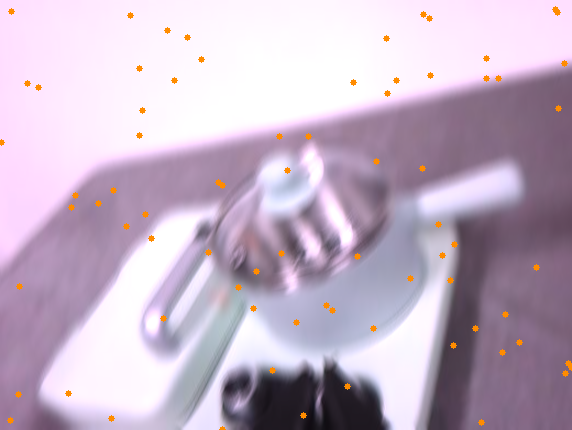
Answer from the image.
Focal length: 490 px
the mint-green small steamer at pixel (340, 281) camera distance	0.341 meters.
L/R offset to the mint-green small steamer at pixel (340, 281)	Right by 0.016 meters.
